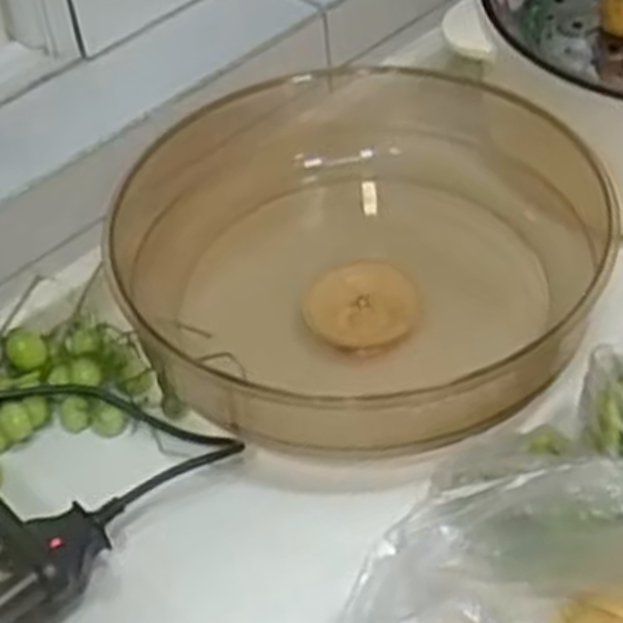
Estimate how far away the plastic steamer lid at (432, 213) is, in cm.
85.3
